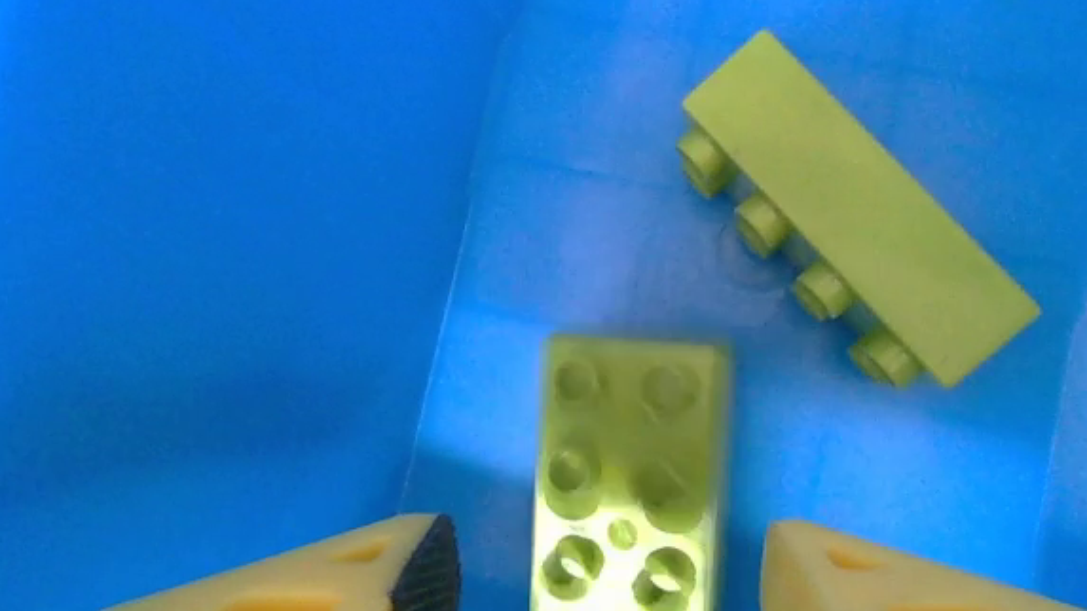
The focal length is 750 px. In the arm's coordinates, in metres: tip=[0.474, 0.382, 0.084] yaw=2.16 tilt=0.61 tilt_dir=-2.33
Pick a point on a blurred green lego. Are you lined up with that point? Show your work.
Blurred green lego: at (628, 522)
Spot straight below the gripper: (634, 508)
Offset right in the image ≈ -0.001 m
Offset up in the image ≈ -0.003 m
Image right, in the arm's axes = (cos(yaw), sin(yaw)) = (cos(2.16), sin(2.16)) = (-0.556, 0.831)
Image up, in the arm's axes = (-sin(yaw), cos(yaw)) = (-0.831, -0.556)
Move = offset right × image right + offset up × image up = -0.001 × (-0.556, 0.831) + (-0.003) × (-0.831, -0.556) = (0.003, 0.001) m
Goal = tip + move = (0.474, 0.382) + (0.003, 0.001) = (0.477, 0.383) m
Length of the move = √(0.003² + 0.001²) = 0.003 m
Lined up (within 0.02 m)? 0.003 < 0.02, so yes
